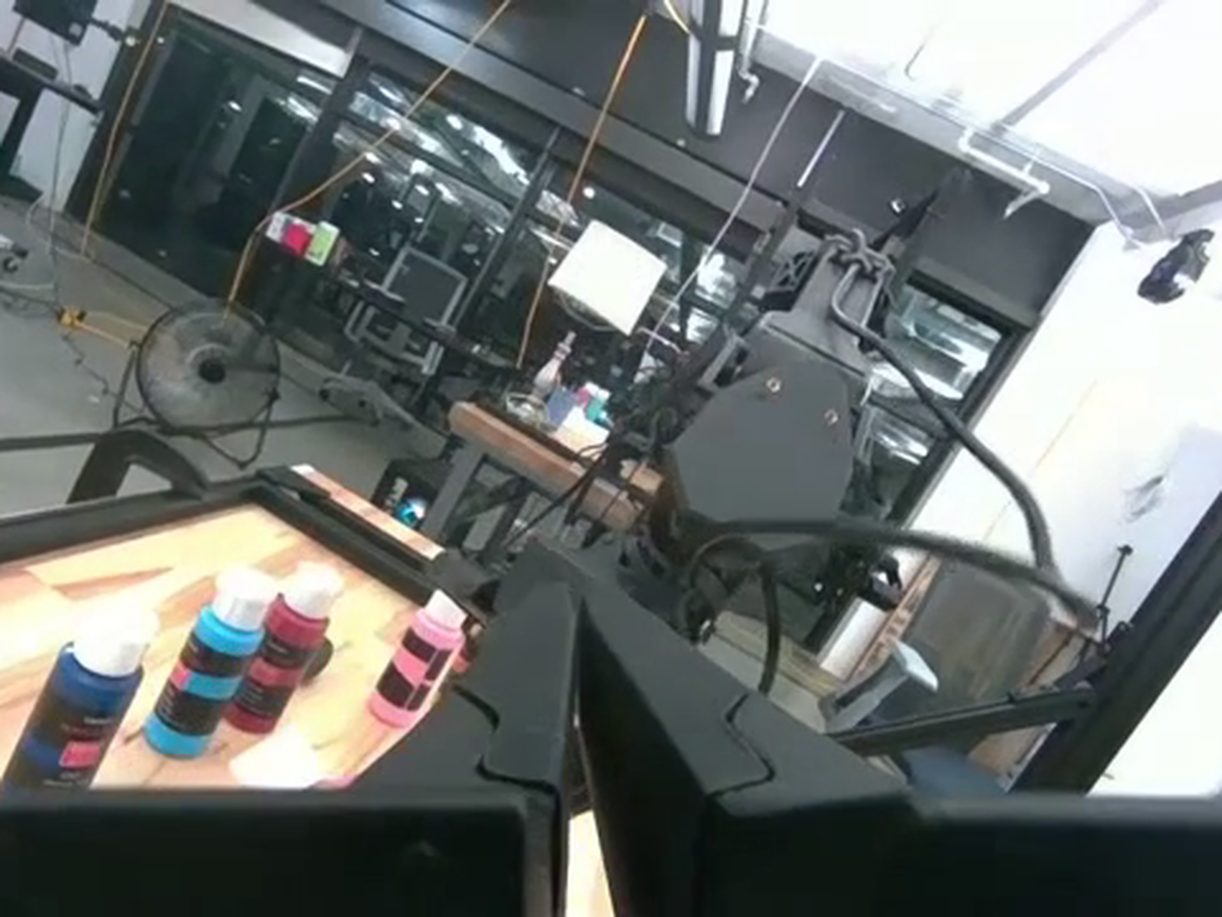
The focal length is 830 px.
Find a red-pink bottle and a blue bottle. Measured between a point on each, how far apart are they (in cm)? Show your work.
Red-pink bottle: pixel (299, 610), depth ≈ 45.8 cm
Blue bottle: pixel (197, 691), depth ≈ 41.1 cm
Difference in the image plane ≈ 5.1 cm
Depth difference = 45.8 - 41.1 = 4.7 cm
Total distance = √(difference in the image plane² + depth difference²) = √(5.1² + 4.7²) = 6.9 cm
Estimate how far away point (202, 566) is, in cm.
61.9
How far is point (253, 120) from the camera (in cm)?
409.7
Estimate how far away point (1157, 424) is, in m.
3.26
